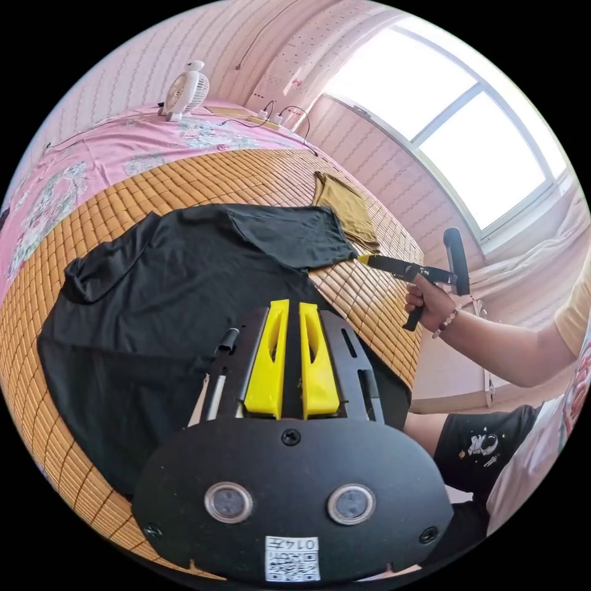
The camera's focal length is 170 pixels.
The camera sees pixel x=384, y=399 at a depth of 11 in.
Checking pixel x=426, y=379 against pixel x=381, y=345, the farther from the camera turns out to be pixel x=426, y=379.
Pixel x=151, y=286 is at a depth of 7 in.
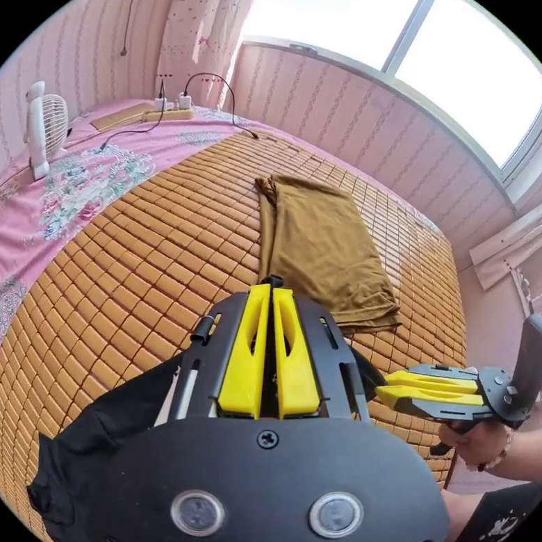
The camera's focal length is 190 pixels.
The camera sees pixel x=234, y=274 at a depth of 10 in.
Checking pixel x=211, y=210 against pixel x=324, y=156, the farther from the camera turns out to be pixel x=324, y=156.
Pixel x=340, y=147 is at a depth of 37 in.
